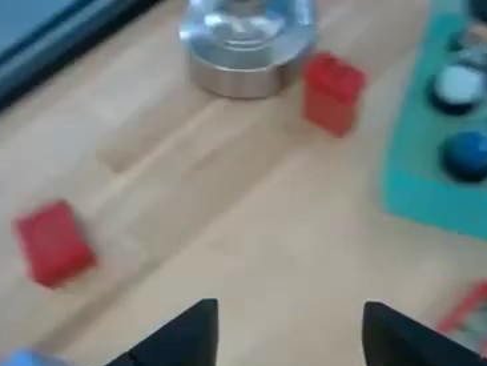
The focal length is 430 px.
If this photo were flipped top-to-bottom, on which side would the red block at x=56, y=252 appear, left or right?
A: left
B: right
A

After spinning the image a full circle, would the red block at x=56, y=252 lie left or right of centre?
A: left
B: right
A

